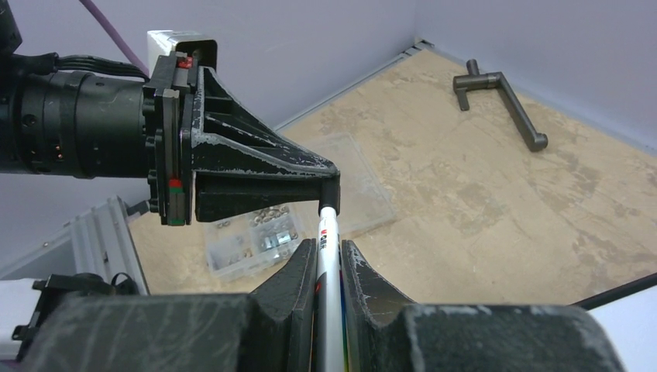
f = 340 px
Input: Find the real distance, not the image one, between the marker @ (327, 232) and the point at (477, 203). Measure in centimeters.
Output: approximately 40.0 cm
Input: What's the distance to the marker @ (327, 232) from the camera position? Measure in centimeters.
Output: approximately 14.7 cm
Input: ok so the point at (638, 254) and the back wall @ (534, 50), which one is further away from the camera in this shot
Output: the back wall @ (534, 50)
